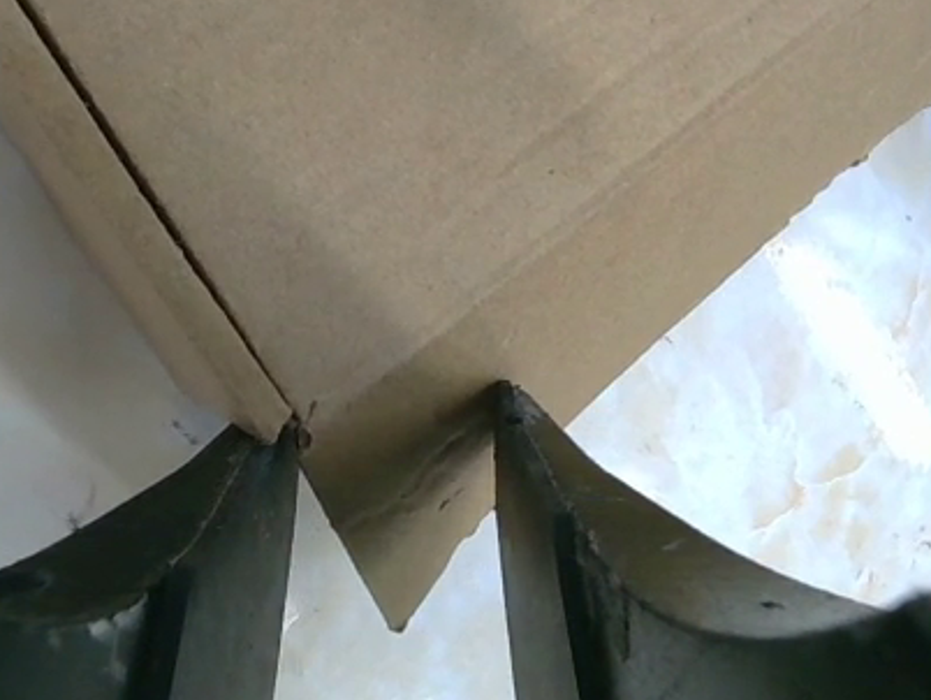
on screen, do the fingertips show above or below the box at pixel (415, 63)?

The fingertips appear below the box at pixel (415, 63) in the picture.

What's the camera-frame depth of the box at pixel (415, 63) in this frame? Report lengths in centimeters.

Roughly 12.1 cm.

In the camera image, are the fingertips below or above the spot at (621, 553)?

The fingertips appear above the spot at (621, 553) in the camera image.

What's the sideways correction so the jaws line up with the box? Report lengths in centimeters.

Roughly 0.3 cm right for the box.

